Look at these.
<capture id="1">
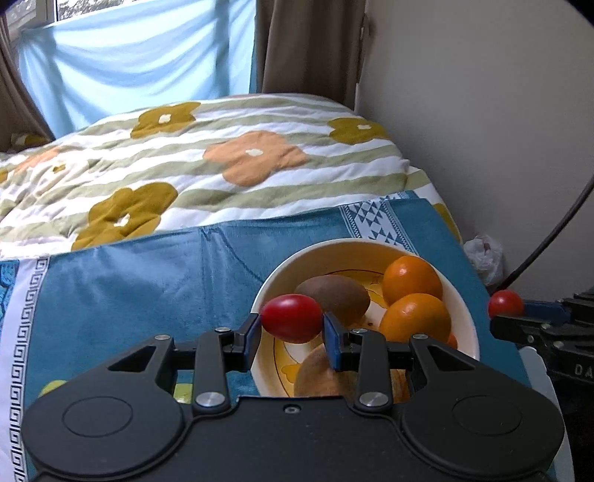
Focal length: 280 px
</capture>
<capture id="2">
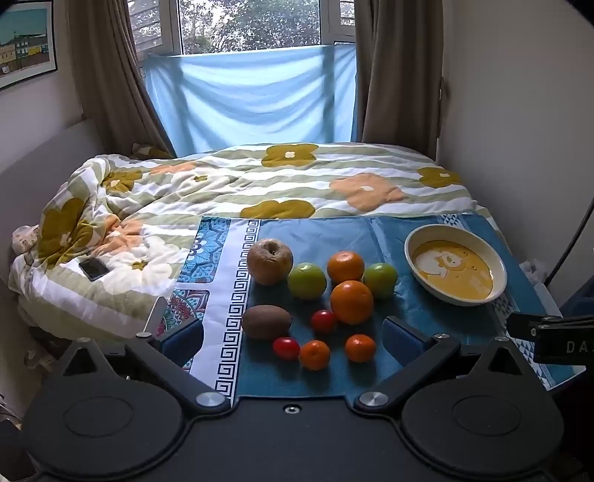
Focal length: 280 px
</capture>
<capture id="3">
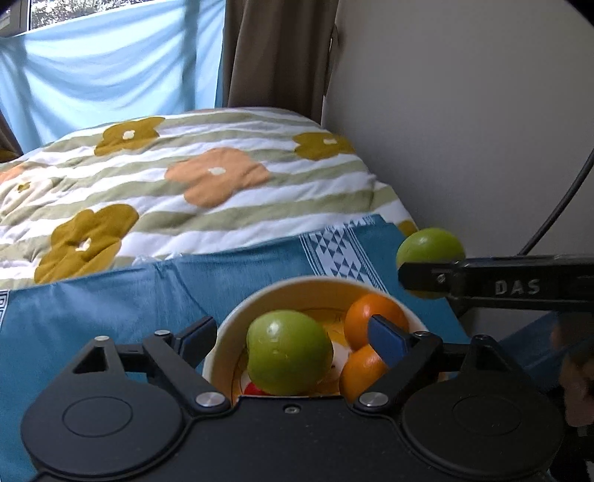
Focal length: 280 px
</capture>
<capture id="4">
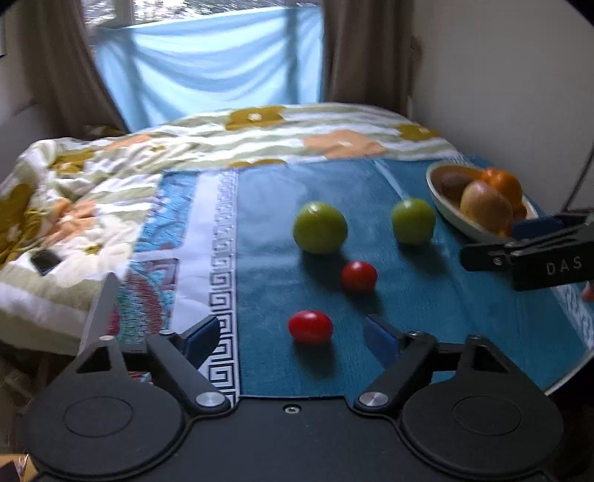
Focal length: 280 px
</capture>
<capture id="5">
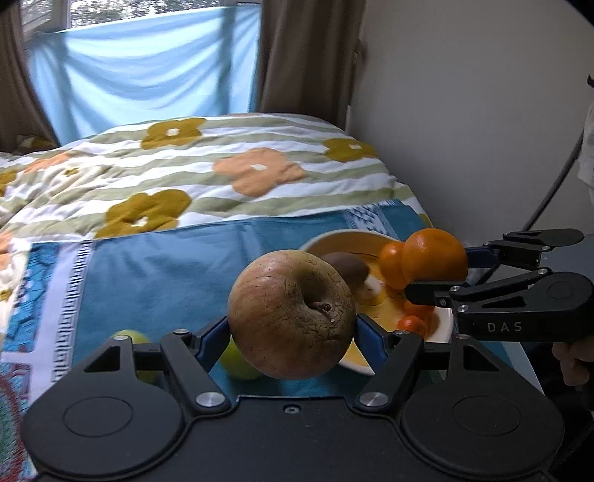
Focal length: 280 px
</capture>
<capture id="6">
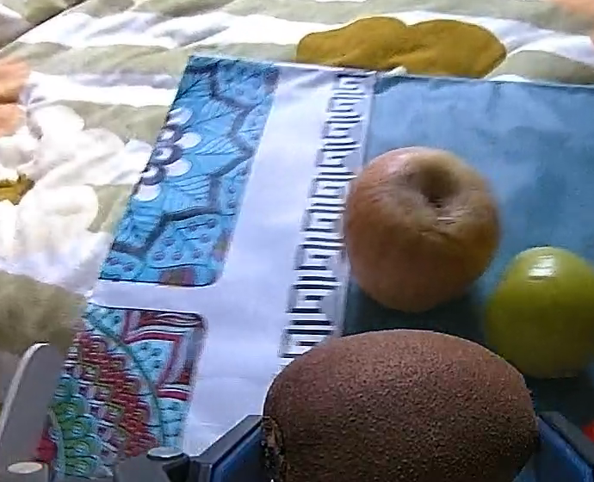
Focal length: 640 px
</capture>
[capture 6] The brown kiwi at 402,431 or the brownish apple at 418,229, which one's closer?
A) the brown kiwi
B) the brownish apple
A
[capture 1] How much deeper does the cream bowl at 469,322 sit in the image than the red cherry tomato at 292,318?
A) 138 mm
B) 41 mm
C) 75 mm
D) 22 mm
C
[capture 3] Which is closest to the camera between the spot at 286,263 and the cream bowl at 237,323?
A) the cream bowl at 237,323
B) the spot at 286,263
A
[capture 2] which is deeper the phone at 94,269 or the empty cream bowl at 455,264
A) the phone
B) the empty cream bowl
A
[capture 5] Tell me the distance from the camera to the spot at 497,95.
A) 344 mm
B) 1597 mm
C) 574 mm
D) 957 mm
C
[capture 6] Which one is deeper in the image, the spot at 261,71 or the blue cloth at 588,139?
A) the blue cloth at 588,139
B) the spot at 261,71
B
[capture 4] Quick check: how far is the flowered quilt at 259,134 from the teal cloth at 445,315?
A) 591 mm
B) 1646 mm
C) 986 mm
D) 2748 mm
C
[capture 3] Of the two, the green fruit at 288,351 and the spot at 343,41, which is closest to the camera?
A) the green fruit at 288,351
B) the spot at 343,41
A
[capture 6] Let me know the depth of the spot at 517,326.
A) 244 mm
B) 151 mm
A
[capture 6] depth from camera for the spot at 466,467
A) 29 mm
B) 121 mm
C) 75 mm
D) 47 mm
B
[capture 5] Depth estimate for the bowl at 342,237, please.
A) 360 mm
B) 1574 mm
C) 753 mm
A
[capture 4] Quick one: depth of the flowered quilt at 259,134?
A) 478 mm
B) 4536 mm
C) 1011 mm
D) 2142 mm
C
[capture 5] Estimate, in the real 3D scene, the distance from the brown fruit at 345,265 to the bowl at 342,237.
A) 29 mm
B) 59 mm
B
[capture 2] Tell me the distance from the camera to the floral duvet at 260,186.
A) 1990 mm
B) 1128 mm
B
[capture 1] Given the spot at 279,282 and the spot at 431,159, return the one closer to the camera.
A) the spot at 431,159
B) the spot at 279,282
B
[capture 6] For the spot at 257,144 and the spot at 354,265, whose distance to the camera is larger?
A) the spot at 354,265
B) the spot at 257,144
B
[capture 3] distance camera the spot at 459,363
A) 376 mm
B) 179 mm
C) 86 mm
C
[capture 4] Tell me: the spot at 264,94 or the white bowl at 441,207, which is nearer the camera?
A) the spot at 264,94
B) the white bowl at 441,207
B
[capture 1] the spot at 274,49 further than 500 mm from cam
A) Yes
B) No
A
